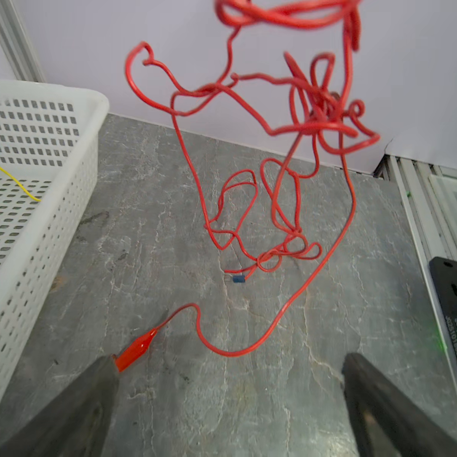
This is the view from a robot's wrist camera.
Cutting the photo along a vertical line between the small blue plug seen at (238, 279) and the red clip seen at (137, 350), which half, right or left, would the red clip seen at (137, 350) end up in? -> left
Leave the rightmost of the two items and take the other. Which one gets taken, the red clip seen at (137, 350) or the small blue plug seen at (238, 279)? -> the red clip
